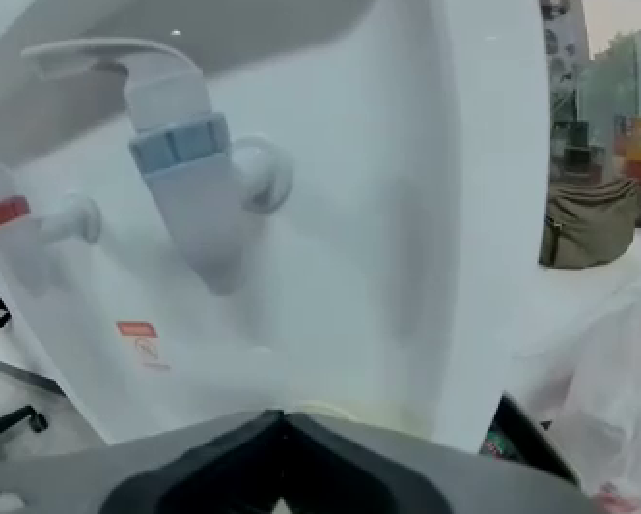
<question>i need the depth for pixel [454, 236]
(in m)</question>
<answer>0.085</answer>
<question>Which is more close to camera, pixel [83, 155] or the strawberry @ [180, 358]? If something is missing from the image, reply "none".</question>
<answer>none</answer>
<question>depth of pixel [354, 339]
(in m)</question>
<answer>0.131</answer>
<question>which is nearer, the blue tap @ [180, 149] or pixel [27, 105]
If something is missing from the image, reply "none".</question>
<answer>blue tap @ [180, 149]</answer>
